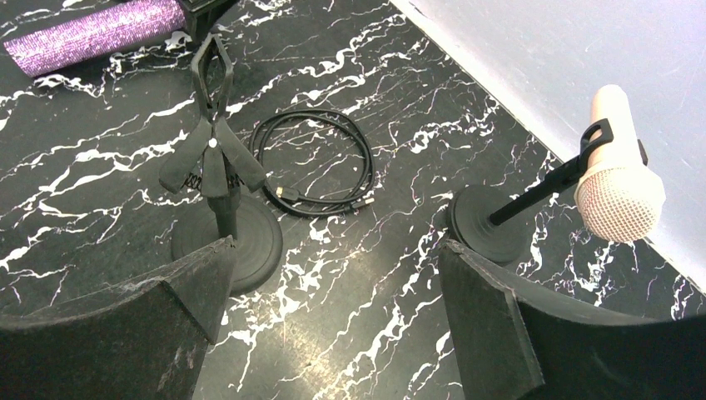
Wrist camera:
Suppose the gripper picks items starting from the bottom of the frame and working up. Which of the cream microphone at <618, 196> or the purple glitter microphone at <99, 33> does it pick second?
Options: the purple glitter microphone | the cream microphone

the purple glitter microphone

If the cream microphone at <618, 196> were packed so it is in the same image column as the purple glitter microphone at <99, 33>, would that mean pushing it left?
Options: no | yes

yes

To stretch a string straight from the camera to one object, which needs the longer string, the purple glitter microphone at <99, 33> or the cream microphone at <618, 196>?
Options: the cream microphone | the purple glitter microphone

the purple glitter microphone

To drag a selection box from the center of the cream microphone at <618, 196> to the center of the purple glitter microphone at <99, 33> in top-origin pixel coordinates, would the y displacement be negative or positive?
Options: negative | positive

negative

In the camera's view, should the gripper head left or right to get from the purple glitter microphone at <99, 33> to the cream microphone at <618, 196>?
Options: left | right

right

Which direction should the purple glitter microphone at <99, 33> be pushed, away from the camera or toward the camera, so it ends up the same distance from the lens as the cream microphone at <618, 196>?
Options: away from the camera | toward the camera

toward the camera

